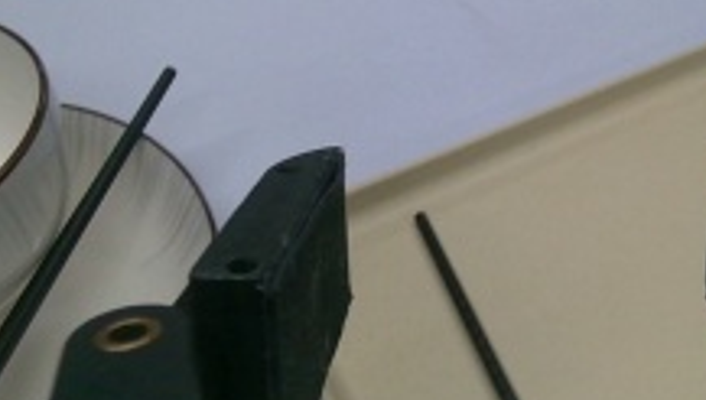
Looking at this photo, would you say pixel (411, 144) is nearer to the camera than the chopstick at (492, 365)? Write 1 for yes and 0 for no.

0

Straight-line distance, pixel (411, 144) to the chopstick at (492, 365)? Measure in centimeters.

10.0

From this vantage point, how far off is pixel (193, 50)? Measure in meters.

0.324

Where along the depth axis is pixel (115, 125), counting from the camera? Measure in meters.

0.249

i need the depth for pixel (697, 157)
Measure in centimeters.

26.0

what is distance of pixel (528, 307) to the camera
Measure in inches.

8.8

